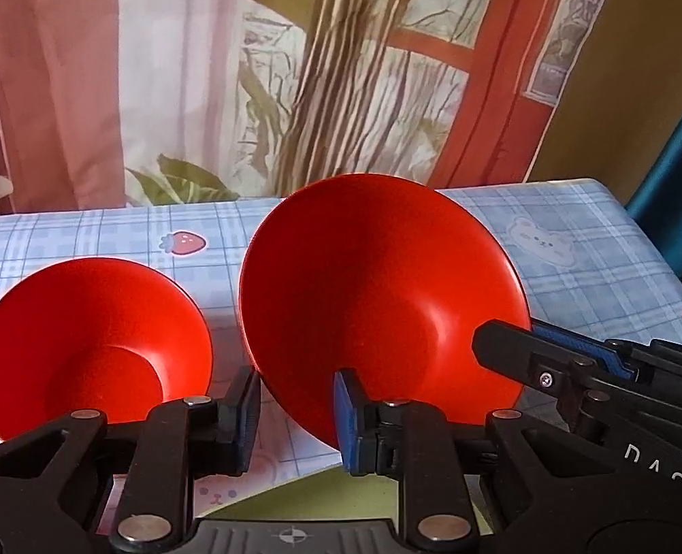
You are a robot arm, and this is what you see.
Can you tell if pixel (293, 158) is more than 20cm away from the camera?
yes
